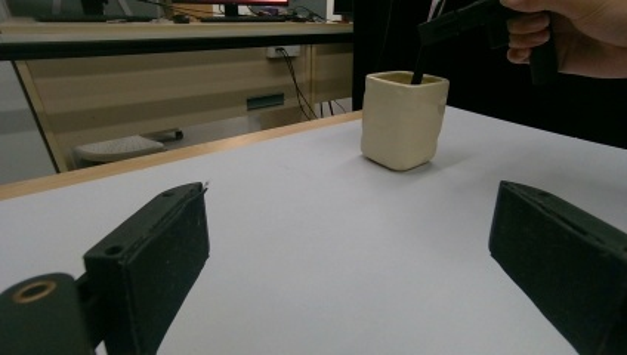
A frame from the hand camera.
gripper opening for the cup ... 99 mm
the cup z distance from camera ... 361 mm
